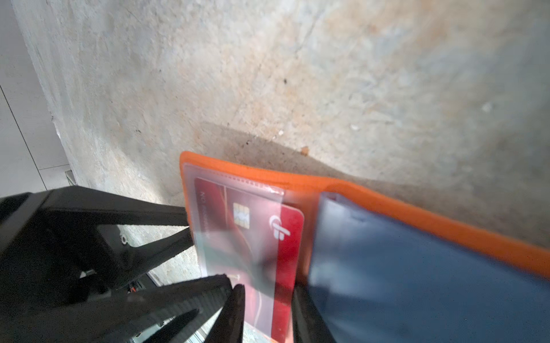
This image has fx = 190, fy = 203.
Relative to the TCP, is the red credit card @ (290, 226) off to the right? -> yes
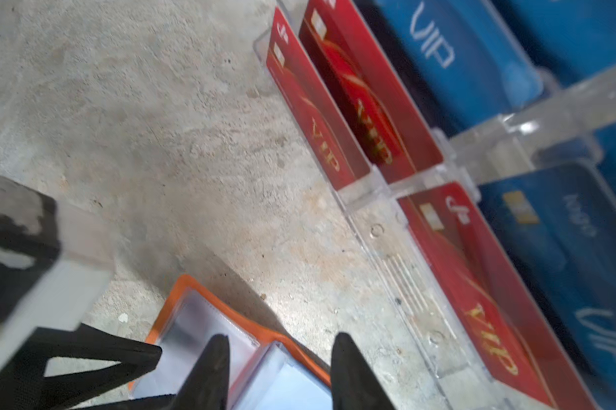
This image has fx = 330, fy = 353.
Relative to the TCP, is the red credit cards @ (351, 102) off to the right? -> yes
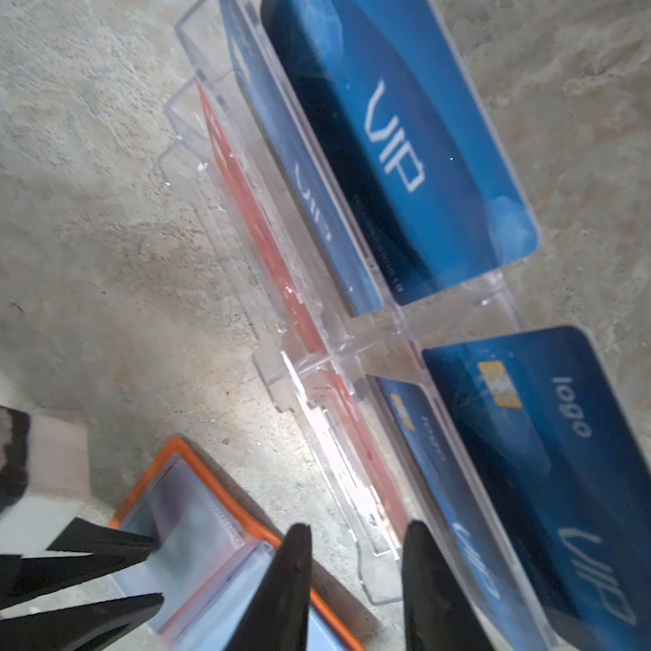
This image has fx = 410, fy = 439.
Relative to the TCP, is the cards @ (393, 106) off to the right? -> yes
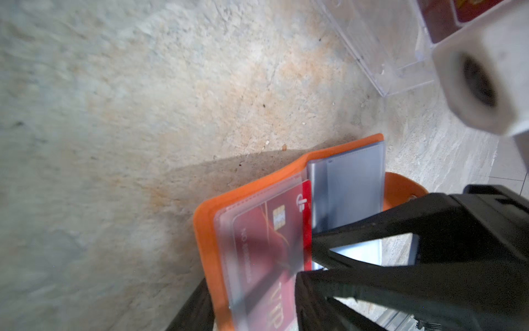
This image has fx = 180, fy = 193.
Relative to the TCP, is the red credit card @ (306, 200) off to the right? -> yes
